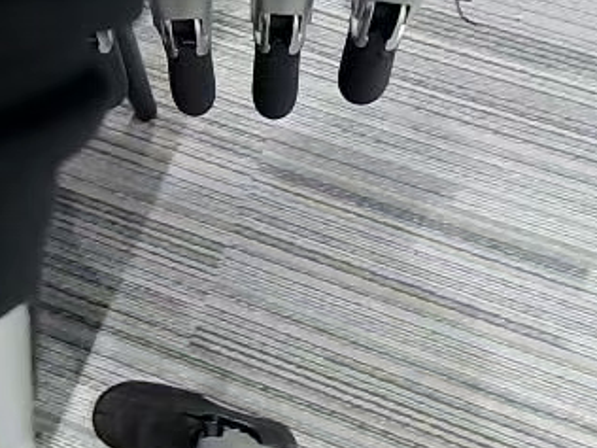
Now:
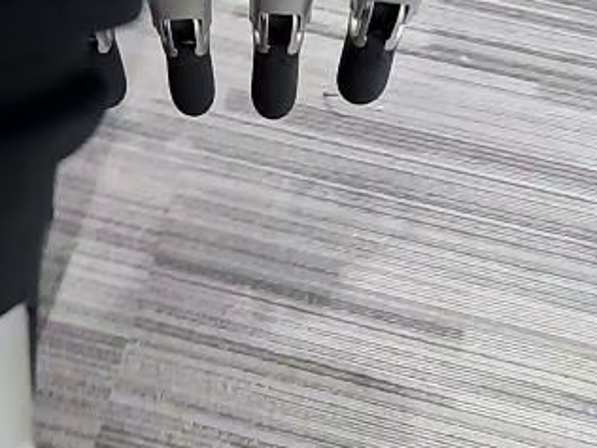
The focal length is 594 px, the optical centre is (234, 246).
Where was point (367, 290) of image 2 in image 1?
[484, 217]
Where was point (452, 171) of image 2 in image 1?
[595, 94]
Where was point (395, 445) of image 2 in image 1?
[498, 379]
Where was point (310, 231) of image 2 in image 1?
[427, 149]
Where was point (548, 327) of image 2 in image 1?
out of view
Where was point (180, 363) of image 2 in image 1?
[277, 274]
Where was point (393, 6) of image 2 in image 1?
on the gripper
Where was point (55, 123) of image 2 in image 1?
on the gripper
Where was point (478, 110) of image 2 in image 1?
out of view
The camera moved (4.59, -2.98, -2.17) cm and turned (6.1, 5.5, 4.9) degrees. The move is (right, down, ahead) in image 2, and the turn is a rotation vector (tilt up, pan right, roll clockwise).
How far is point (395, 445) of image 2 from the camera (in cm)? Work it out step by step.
Same point in image 1: (498, 379)
Lens distortion: small
Without the rotation = (498, 379) rotated by (-6.1, -5.5, -4.9) degrees = (451, 420)
Disparity in x = 451 - 395 = 56 px
Pixels from centre = 451 - 234 = 217 px
Depth = (focal length * move right - pixels from centre * move ahead) / disparity = (594 * 4.59 - 217 * (-2.17)) / 56 = (2726.46 - (-470.89)) / 56 = 3197.35 / 56 = 57.1 cm
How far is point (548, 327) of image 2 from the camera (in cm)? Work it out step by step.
Same point in image 1: out of view, so can't triangulate
Estimated depth ≈ 62.1 cm
